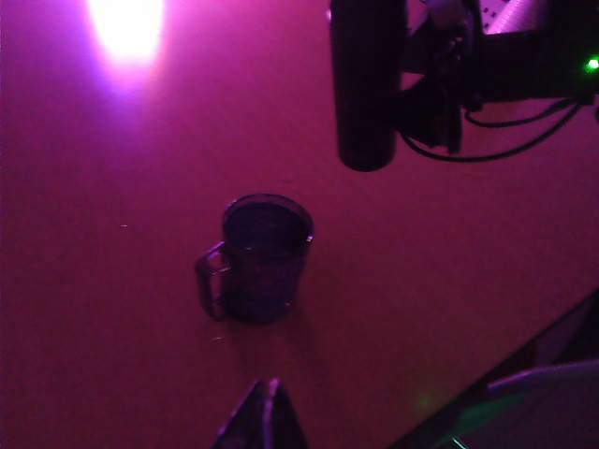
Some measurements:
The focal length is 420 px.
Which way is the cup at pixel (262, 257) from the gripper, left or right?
left
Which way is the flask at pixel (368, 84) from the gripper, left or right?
right
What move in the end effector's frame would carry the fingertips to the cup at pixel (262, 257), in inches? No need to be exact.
left 1 inch, down 4 inches, forward 9 inches
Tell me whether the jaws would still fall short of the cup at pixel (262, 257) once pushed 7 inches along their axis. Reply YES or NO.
YES
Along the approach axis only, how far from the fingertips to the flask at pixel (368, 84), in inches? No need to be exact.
13 inches
